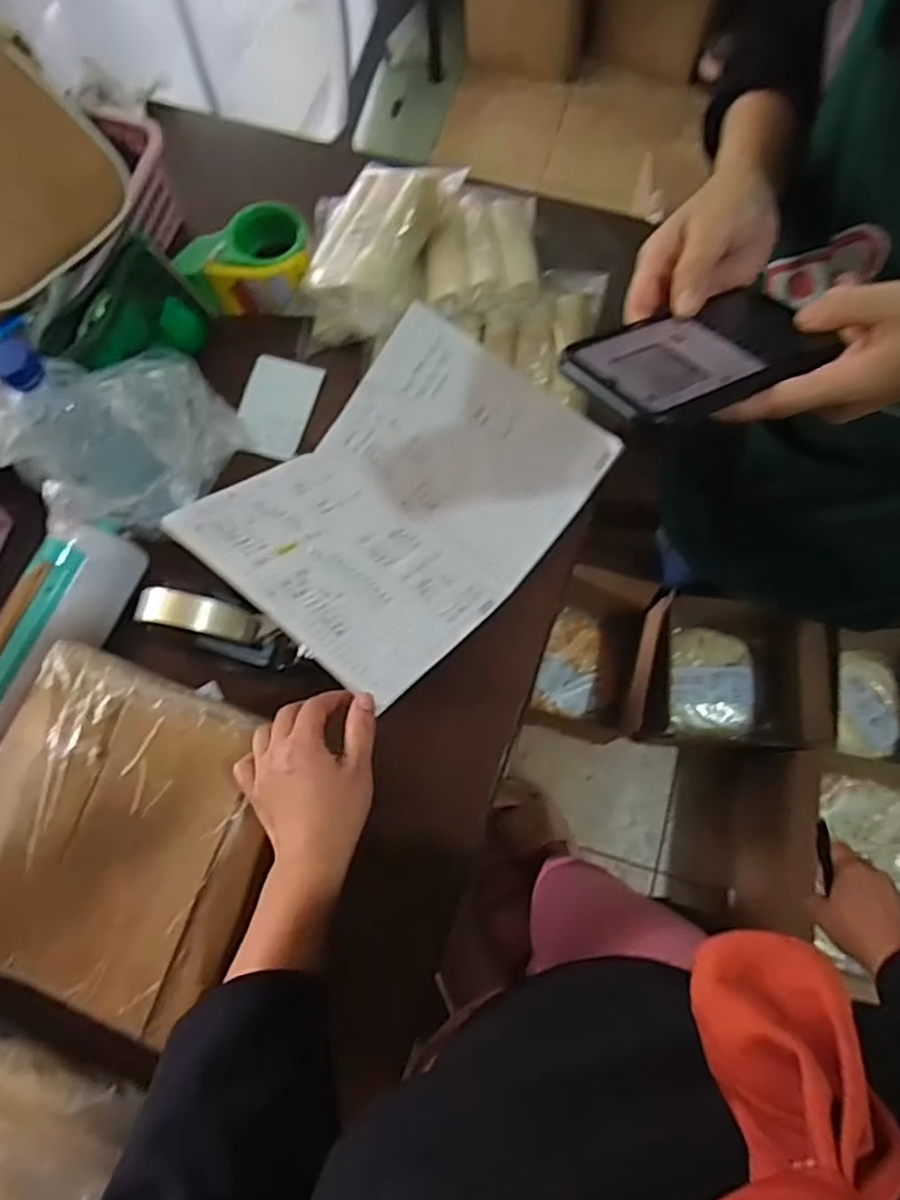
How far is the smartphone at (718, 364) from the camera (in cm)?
38.7
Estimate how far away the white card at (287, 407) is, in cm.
68.9
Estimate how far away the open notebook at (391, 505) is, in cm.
60.2
